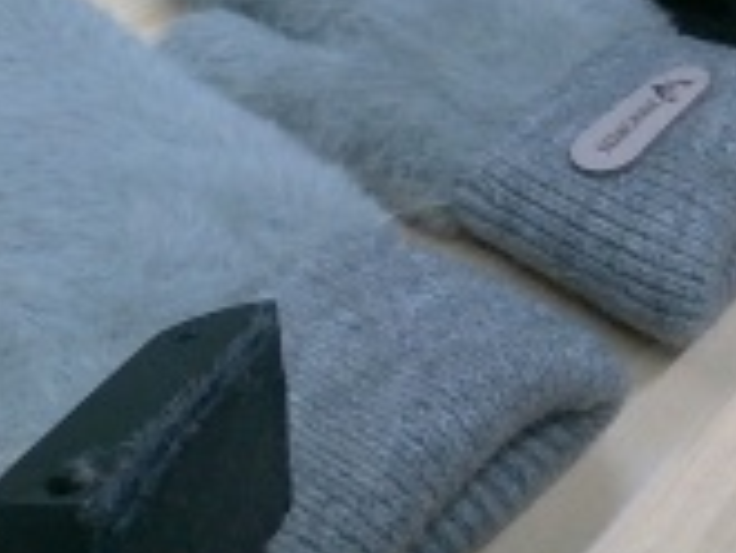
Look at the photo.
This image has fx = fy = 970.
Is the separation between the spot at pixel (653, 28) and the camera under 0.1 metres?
no
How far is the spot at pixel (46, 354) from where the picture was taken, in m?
0.182
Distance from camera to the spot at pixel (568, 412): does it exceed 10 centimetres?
yes
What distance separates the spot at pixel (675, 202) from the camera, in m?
0.181
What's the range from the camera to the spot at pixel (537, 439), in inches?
6.7
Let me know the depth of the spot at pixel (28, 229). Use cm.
20.2
